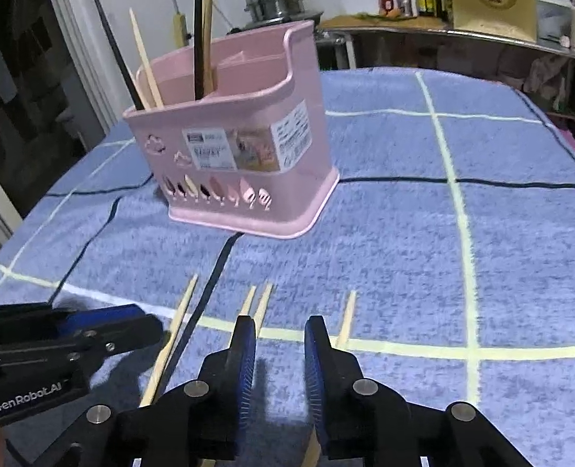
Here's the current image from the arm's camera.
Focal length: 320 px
<question>closer to camera: the spot at pixel (x=167, y=295) or the spot at pixel (x=503, y=382)?</question>
<answer>spot at pixel (x=503, y=382)</answer>
<question>For this image, is the camera closer to the spot at pixel (x=281, y=448) or not, when compared with the spot at pixel (x=207, y=422)? (yes/no)</question>
<answer>No.</answer>
<question>i need the depth for the spot at pixel (x=55, y=156)
Use mm. No need to be exact.</question>
<answer>2660</answer>
<question>Is distance camera to the spot at pixel (x=533, y=94) smaller than 400 mm? (yes/no)</question>
<answer>No.</answer>
<question>Using depth, how far is the spot at pixel (x=55, y=156) from the spot at pixel (x=207, y=422) in mm? No need to be exact.</question>
<answer>3643</answer>
